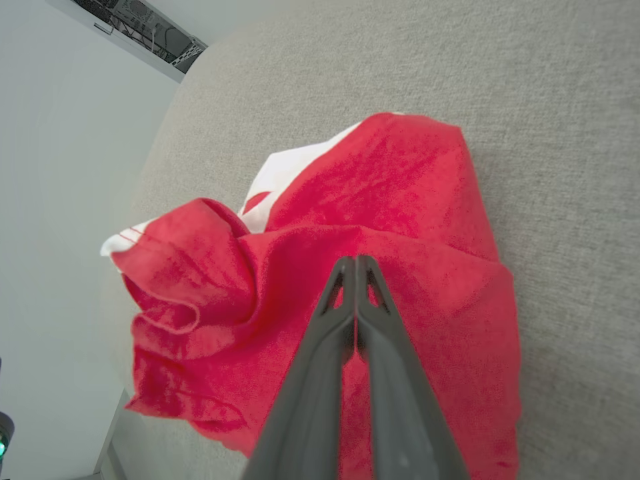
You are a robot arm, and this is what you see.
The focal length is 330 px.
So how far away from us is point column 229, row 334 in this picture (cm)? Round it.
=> 13 cm
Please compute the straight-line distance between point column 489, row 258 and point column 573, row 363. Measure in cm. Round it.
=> 4 cm
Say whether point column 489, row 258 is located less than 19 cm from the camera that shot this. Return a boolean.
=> True
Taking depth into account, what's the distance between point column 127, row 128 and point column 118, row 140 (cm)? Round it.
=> 4 cm
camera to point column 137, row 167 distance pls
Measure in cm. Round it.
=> 91 cm
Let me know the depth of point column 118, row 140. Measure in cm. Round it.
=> 88 cm
